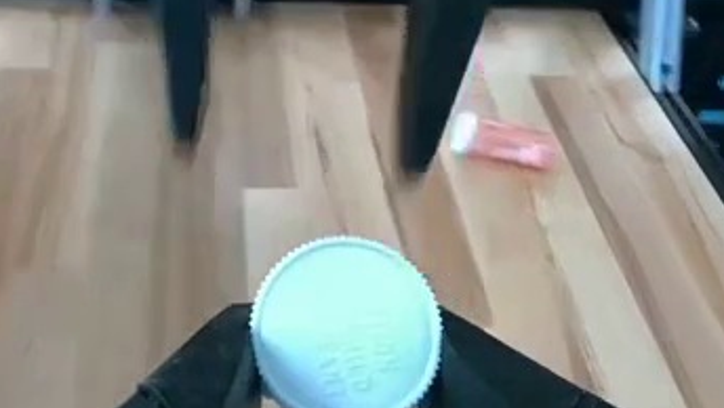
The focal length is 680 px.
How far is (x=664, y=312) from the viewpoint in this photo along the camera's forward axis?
0.395m

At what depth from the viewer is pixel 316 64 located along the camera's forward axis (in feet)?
1.616

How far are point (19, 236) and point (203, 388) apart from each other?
1.074ft

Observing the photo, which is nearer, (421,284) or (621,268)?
(421,284)

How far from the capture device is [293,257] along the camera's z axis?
0.314 feet

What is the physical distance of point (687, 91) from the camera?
67.5 cm

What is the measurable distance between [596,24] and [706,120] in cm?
19.6

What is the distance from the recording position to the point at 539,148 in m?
0.466

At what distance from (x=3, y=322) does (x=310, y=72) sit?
0.873ft

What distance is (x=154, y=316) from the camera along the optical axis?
0.336m

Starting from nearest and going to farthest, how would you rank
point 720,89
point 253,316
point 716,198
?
point 253,316 → point 716,198 → point 720,89

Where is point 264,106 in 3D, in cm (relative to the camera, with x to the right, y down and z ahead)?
(-6.7, -6.5, 45.4)

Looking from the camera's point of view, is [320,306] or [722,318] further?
[722,318]

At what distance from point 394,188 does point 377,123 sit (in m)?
0.059

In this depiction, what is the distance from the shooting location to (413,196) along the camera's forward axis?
0.422m

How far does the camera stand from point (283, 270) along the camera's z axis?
0.095 metres

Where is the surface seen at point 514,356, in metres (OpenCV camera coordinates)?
(0.019, 0.019, 0.089)

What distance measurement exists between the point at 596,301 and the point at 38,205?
31.8cm

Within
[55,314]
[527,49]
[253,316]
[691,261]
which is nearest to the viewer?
[253,316]

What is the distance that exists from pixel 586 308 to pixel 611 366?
36mm

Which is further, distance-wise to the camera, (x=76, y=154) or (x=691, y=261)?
(x=691, y=261)

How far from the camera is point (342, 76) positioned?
0.488 meters

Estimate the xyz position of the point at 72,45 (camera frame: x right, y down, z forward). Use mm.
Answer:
(-205, -112, 464)
